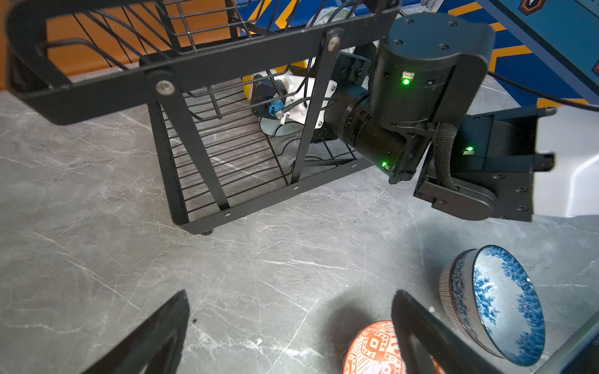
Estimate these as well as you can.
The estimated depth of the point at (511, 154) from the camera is 6 in.
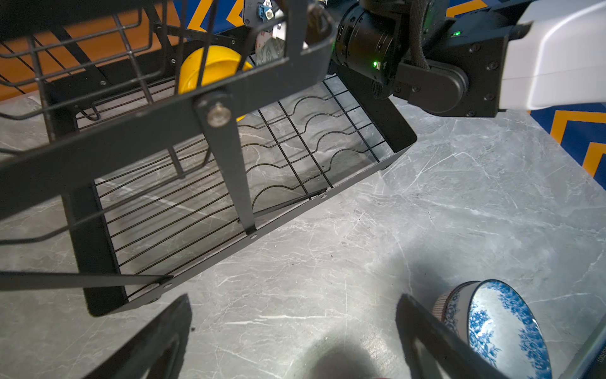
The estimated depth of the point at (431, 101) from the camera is 7 in.
